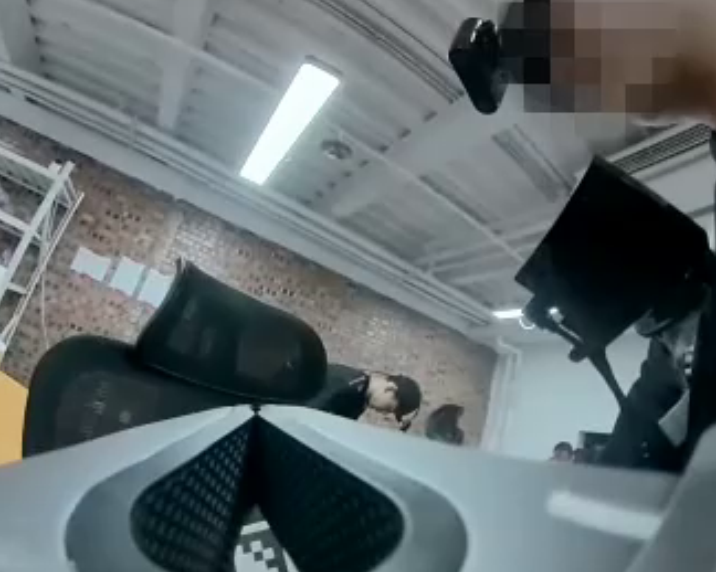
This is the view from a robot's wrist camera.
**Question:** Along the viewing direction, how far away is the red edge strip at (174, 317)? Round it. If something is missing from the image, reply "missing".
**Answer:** missing

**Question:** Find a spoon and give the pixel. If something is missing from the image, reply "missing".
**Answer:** missing

